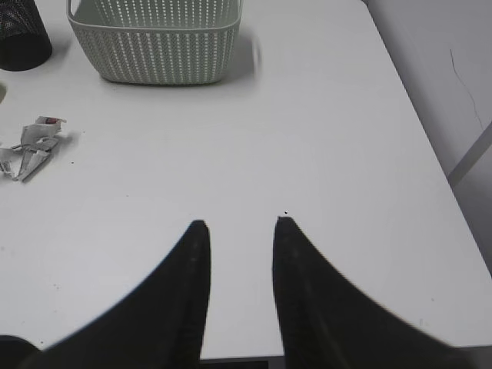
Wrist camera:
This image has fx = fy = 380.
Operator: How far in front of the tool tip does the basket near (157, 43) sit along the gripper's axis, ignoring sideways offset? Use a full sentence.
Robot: Ignoring sideways offset, the basket near (157, 43) is ahead of the fingertips along the tool axis by 36.3 cm.
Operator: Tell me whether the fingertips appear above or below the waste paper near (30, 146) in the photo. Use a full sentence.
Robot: The fingertips appear below the waste paper near (30, 146) in the photo.
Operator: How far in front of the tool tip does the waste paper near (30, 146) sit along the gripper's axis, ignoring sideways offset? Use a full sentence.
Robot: Ignoring sideways offset, the waste paper near (30, 146) is ahead of the fingertips along the tool axis by 28.7 cm.
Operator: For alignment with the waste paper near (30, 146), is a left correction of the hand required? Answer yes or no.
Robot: yes
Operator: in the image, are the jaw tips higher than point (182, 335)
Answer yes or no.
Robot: Yes.
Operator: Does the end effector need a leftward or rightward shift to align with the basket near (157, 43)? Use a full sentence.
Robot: The basket near (157, 43) lies to the gripper's left.
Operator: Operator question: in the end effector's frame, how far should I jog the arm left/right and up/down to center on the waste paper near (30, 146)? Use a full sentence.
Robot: To center the waste paper near (30, 146) on the tool axis, the gripper moves 22.3 cm to the left and 7.2 cm down.
